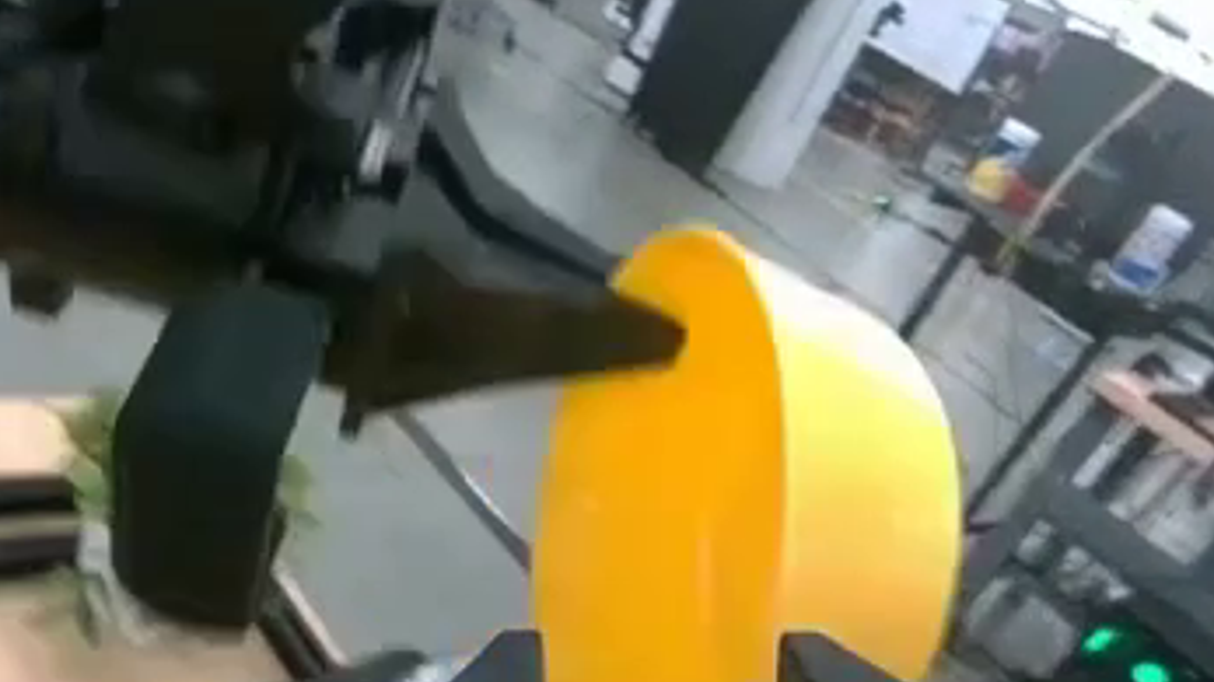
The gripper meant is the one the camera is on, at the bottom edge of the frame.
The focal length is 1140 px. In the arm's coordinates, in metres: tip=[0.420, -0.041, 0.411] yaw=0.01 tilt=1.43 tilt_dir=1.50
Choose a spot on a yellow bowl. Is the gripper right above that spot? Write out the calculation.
Yellow bowl: at (778, 396)
Going straight down, the gripper lands: below the image
Gap right in the image ≈ 0.037 m
Gap up in the image ≈ 0.104 m
Image right, in the arm's axes = (cos(yaw), sin(yaw)) = (cos(0.01), sin(0.01)) = (1.000, 0.010)
Image up, in the arm's axes = (-sin(yaw), cos(yaw)) = (-0.010, 1.000)
Move = gap right · image right + gap up · image up = 0.037 · (1.000, 0.010) + 0.104 · (-0.010, 1.000) = (0.036, 0.104) m
Target = tip + move = (0.420, -0.041) + (0.036, 0.104) = (0.456, 0.063) m
Distance to move = √(0.036² + 0.104²) = 0.110 m
Lined up (within 0.02 m)? 0.110 ≥ 0.02, so no
